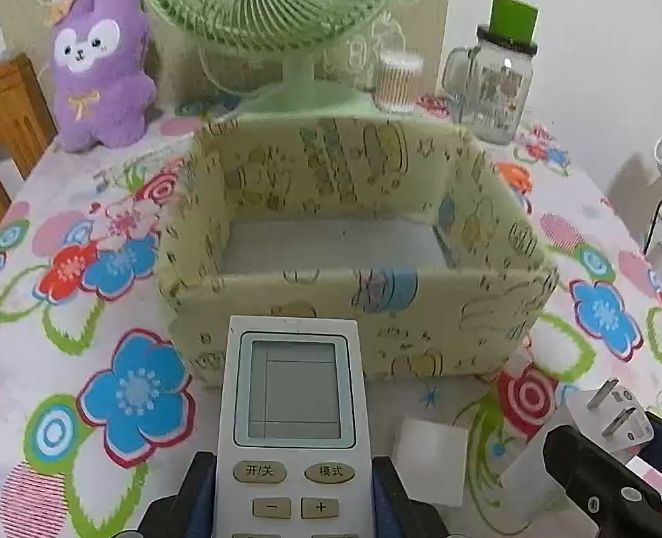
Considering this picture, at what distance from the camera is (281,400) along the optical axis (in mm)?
116

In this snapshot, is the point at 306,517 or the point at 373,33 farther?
the point at 373,33

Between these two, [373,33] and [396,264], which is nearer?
[396,264]

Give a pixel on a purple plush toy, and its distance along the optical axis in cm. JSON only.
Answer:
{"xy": [102, 68], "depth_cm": 38.3}

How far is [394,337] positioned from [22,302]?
0.303 meters

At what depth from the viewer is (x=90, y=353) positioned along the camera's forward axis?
0.252m

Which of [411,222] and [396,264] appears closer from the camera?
[396,264]

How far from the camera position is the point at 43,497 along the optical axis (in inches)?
7.05

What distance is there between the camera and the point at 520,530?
0.614ft

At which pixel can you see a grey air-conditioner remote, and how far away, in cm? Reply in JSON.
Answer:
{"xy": [294, 425], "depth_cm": 11.1}

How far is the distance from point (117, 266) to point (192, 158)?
5.12 inches

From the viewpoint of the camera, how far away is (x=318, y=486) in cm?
9.8

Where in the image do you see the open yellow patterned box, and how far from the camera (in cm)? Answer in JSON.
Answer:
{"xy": [419, 304], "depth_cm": 18.4}

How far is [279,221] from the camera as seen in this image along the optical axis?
0.327 metres

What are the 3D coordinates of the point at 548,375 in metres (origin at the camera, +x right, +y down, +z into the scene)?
(0.157, 0.067, 0.260)

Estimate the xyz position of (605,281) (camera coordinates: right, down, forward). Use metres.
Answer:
(0.261, -0.003, 0.333)

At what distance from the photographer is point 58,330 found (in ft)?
0.863

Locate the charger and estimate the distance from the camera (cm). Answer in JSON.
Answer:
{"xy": [614, 418], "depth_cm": 12.1}

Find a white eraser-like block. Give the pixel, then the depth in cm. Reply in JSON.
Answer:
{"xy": [429, 458], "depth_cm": 19.5}

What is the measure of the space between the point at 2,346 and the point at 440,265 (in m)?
0.355

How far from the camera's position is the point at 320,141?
0.286 metres

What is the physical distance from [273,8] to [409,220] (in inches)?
8.20
